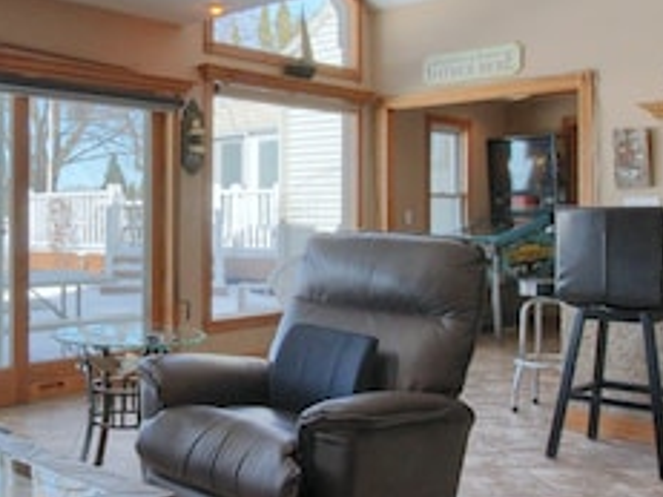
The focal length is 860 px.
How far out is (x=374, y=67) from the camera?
7.44 meters

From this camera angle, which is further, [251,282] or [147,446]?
[251,282]

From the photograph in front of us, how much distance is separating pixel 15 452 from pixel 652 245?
2.96m

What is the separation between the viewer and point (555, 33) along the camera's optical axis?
670 cm

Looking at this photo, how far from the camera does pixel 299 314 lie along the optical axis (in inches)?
125

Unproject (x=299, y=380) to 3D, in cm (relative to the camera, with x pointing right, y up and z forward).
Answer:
(-12, -44, 295)

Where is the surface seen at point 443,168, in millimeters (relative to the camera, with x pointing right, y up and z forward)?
(957, 753, 8487)

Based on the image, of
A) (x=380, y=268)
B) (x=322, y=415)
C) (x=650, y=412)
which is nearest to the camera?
(x=322, y=415)

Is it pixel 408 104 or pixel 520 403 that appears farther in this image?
pixel 408 104

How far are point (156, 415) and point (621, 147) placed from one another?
461cm

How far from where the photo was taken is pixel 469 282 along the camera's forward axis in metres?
2.85

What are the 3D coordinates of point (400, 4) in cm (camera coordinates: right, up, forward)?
(50, 200, 734)

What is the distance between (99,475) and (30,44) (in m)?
3.37

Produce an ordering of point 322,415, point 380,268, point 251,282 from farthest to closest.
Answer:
point 251,282
point 380,268
point 322,415

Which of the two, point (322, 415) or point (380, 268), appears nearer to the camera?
point (322, 415)

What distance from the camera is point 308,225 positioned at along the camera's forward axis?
6873 millimetres

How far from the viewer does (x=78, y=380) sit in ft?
16.4

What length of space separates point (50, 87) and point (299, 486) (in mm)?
3178

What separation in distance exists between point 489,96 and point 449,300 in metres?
4.44

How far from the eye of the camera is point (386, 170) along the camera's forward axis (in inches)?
292

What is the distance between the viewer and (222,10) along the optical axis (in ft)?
17.3

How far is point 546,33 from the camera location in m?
6.73

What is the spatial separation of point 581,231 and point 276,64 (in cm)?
292
